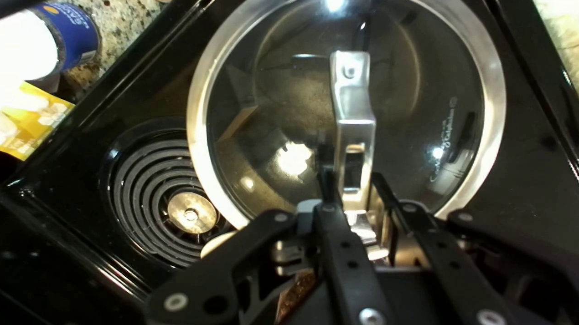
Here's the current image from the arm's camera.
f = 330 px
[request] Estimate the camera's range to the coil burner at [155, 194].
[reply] 15.4 in from the camera.
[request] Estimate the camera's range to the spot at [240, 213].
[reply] 8.2 in from the camera.
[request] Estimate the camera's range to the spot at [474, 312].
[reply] 2.8 in from the camera.
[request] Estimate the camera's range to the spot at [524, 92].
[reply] 11.8 in from the camera.
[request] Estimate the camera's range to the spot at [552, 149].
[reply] 12.7 in from the camera.
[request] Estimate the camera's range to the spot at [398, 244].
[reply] 5.2 in from the camera.
